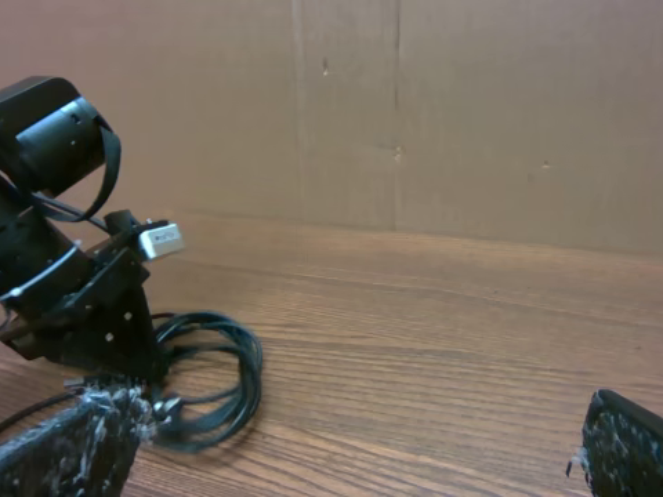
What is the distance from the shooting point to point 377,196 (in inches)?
25.17

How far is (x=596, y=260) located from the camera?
532 millimetres

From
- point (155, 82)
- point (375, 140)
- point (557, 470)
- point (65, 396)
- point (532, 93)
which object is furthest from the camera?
point (155, 82)

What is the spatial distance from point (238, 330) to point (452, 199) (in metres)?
0.34

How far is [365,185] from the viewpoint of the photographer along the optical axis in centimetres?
64.0

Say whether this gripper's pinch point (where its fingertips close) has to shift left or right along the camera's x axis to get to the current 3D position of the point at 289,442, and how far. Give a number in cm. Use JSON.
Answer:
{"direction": "left", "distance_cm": 3.7}

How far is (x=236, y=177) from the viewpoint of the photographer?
2.346 ft

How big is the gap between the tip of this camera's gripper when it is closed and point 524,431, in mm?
268

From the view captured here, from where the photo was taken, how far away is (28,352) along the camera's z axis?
12.86 inches

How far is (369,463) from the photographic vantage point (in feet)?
0.97

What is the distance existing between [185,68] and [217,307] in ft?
1.26

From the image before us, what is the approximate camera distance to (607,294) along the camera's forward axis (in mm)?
458

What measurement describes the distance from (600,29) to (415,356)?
409 mm

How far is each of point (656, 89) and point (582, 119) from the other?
0.08 m

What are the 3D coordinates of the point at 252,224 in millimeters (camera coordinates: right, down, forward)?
(-121, -37, 707)

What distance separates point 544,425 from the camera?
1.018 feet

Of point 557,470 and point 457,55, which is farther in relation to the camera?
point 457,55

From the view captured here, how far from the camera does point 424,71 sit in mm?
550

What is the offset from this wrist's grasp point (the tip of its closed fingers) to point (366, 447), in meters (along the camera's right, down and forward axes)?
(0.017, 0.103, 0.213)

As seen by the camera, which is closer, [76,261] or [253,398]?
[76,261]

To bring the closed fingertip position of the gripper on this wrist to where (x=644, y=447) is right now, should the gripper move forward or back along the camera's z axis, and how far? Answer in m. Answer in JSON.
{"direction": "back", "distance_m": 0.022}

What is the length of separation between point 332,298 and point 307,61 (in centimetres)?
32.6

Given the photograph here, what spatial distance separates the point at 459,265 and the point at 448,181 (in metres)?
0.12

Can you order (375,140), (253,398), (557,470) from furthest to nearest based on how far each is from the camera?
(375,140)
(253,398)
(557,470)

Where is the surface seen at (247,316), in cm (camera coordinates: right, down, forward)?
(-8.5, 7.0, 47.1)

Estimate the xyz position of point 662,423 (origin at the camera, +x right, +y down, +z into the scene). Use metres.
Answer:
(0.057, 0.030, 0.072)
